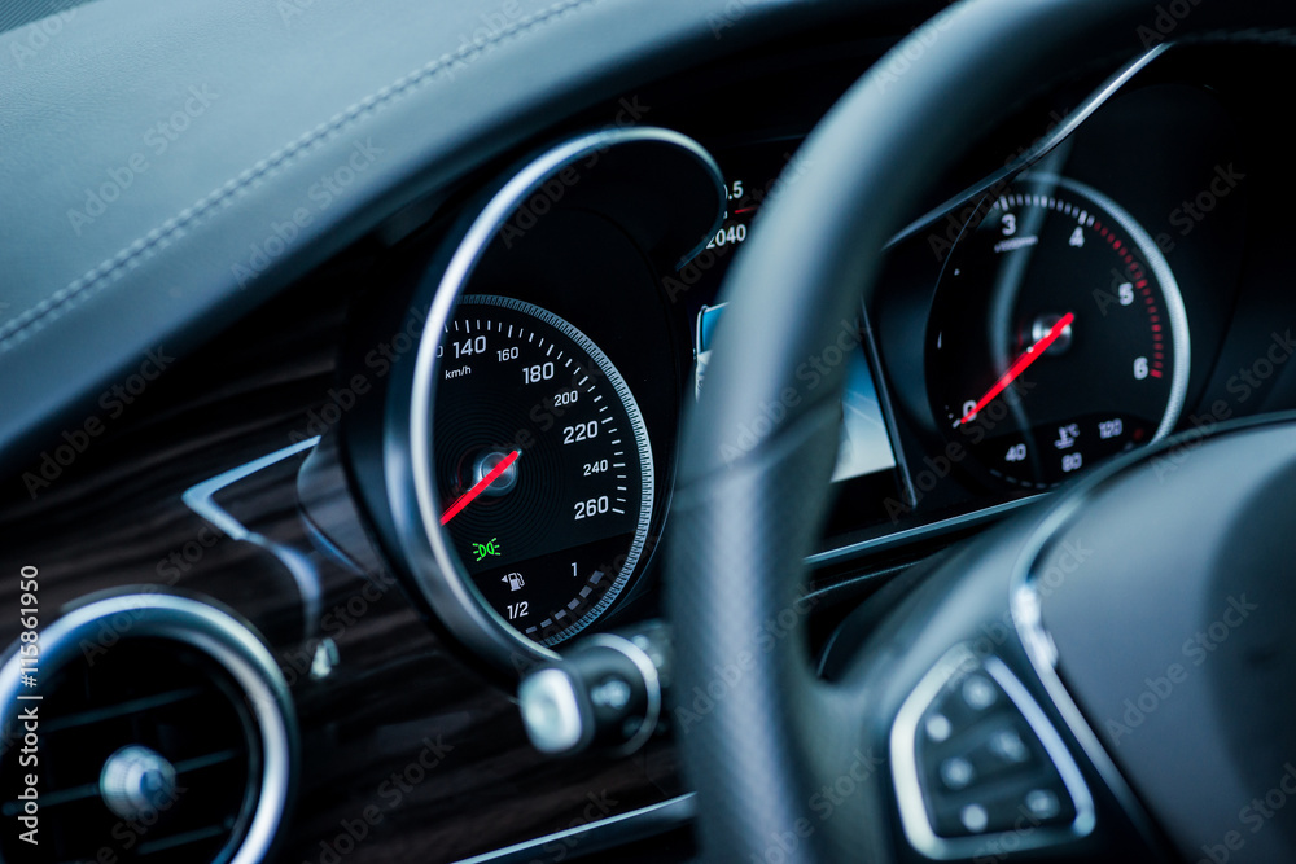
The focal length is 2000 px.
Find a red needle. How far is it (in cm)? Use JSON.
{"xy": [1020, 365], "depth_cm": 55.0}
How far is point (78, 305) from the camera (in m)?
0.392
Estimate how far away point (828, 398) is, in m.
0.341
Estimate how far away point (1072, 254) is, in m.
0.555
